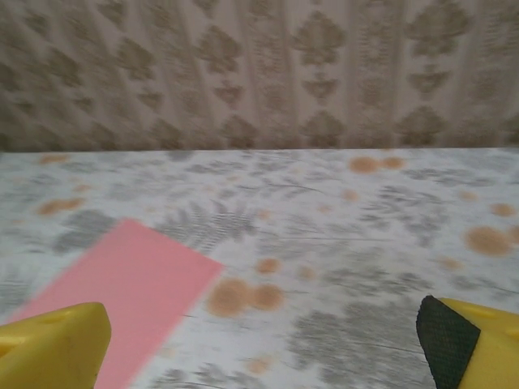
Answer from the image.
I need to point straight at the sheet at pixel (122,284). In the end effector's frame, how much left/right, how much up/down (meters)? You'd move 0.167 meters to the left and 0.186 meters down.
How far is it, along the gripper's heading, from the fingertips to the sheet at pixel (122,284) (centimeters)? Around 22.7 centimeters to go.
